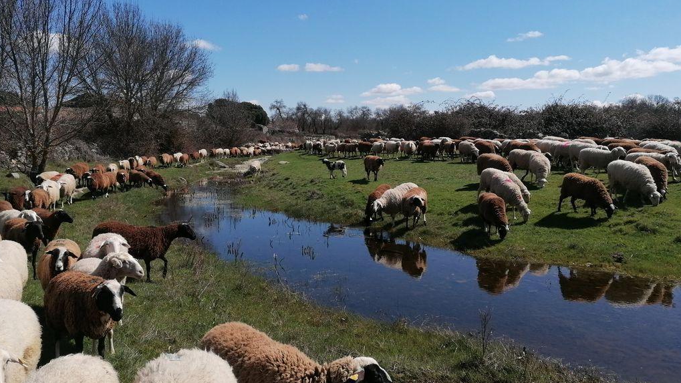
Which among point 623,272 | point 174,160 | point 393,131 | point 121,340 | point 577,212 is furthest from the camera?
point 393,131

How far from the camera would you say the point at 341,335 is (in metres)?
8.07

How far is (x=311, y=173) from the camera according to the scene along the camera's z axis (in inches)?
1143

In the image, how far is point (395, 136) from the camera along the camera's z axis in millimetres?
53327

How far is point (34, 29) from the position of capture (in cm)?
1936

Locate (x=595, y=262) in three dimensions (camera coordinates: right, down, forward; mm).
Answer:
(7134, 1974, 12041)

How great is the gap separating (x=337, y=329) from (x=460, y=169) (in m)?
19.7

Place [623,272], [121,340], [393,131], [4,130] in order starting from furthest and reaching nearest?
[393,131], [4,130], [623,272], [121,340]

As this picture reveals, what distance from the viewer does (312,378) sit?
4.84m

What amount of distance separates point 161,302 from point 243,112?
58.0 m

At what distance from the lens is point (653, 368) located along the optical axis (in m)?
7.01

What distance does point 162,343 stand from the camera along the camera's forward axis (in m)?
6.62

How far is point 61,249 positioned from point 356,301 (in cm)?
624

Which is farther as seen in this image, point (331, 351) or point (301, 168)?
point (301, 168)

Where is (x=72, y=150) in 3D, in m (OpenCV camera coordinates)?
(-20.85, -3.23, 32.50)

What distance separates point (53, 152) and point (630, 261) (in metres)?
33.0

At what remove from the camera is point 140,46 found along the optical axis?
39568mm

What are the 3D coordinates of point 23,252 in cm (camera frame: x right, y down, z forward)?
(-667, 129, 880)

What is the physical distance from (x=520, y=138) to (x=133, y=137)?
3729cm

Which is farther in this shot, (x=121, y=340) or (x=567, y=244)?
(x=567, y=244)

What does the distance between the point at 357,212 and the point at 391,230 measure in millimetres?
2561

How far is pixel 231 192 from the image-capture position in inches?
1025

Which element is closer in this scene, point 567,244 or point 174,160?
point 567,244
